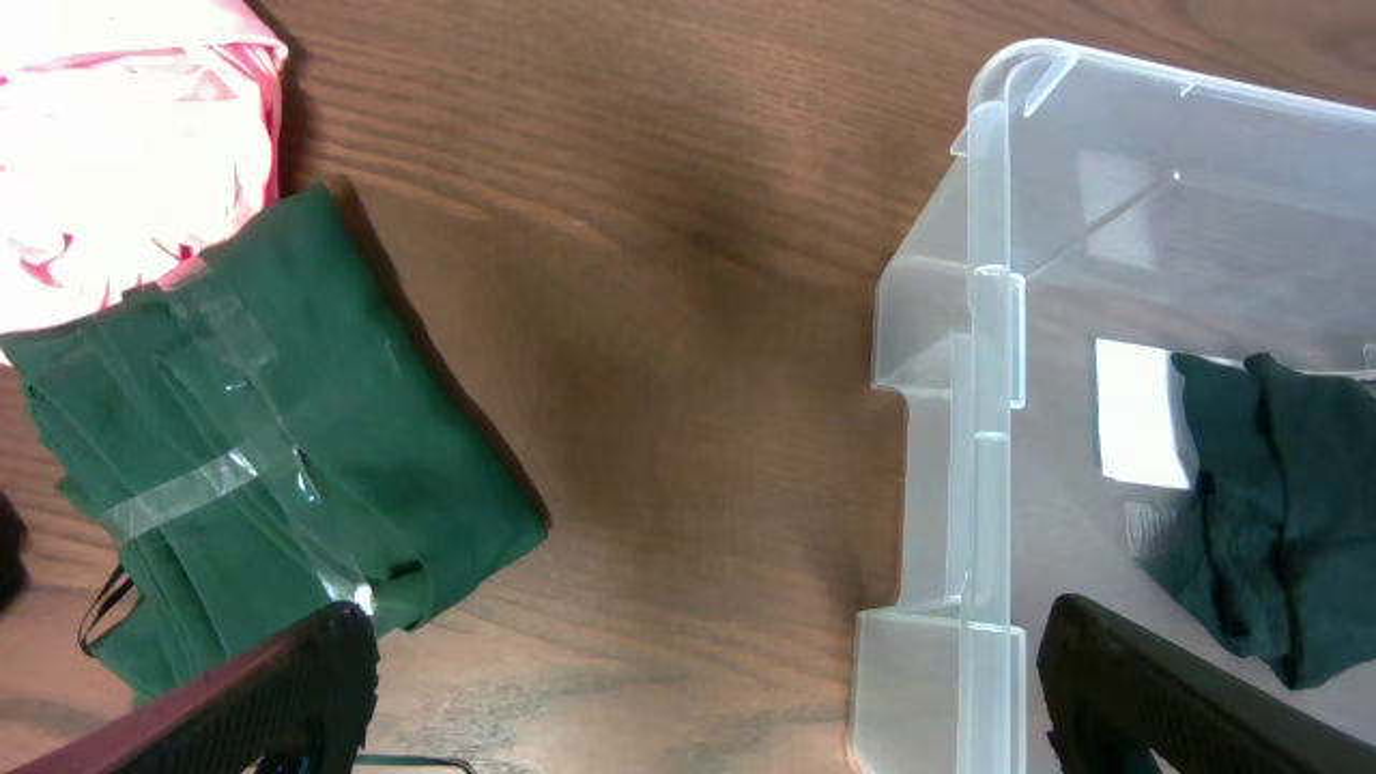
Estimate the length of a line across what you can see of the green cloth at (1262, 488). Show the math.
Real size ≈ 14.8 cm
Endpoints: (1262, 355), (1262, 656)
Apparent size = 656 − 355 = 301 px
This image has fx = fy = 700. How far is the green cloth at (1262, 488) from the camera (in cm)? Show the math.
Distance from the camera = focal length × real size ÷ apparent size = 700 × 14.8 ÷ 301 = 34.4 cm
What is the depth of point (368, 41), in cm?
34.6
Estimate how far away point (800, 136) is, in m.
0.36
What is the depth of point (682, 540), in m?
0.30
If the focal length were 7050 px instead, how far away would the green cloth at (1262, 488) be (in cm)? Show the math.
Distance from the camera = focal length × real size ÷ apparent size = 7050 × 14.8 ÷ 301 = 346.6 cm
